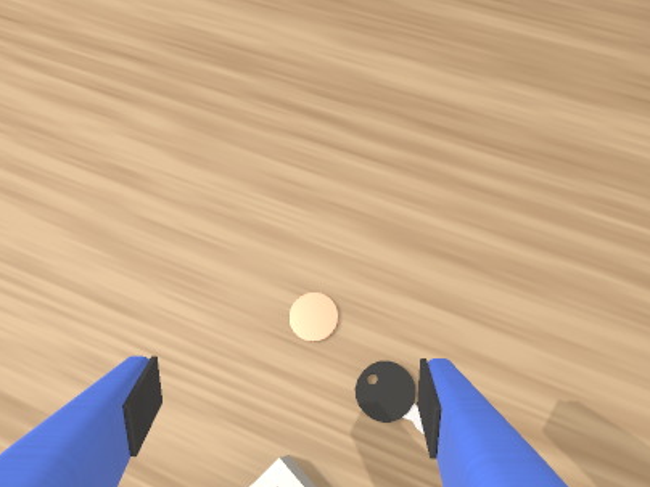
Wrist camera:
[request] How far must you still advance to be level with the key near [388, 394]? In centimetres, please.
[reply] Something like 5.9 centimetres.
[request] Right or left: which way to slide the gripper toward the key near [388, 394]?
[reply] Should be right.
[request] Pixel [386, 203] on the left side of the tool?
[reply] nope
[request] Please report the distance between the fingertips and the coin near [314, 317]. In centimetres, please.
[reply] 8.3 centimetres away.
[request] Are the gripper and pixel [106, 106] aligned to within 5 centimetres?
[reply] nope
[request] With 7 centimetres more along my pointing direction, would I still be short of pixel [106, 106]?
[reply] yep
